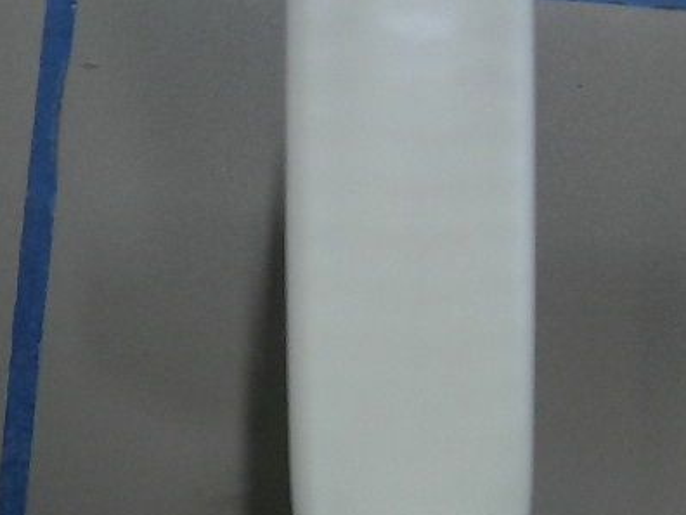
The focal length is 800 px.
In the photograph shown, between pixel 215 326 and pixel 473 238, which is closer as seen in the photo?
pixel 473 238

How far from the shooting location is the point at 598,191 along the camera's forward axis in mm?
255

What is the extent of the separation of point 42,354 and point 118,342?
2.5 centimetres

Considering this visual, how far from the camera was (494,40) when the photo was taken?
126 millimetres

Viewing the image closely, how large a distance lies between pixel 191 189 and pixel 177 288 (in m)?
0.032

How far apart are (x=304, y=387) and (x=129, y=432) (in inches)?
5.92

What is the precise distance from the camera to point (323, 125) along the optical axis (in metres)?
0.125

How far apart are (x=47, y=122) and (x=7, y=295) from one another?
0.188ft

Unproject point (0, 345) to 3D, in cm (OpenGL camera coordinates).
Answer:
(-11.1, -2.9, -25.6)

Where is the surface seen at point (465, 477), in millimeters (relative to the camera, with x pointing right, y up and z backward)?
(18, -33, -119)

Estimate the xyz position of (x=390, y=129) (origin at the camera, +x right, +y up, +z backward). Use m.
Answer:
(0.007, 0.019, -0.122)

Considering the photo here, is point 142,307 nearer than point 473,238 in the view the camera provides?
No

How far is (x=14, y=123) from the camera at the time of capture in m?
0.259

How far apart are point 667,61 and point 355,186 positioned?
17.5cm

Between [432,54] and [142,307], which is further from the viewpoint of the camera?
[142,307]

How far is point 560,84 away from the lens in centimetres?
25.7

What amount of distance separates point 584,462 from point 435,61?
0.171 metres

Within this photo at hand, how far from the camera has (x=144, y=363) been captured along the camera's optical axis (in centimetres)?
25.5

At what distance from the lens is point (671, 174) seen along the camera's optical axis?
0.838 feet

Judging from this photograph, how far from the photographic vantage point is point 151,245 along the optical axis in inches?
10.12

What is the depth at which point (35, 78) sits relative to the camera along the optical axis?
0.260 meters
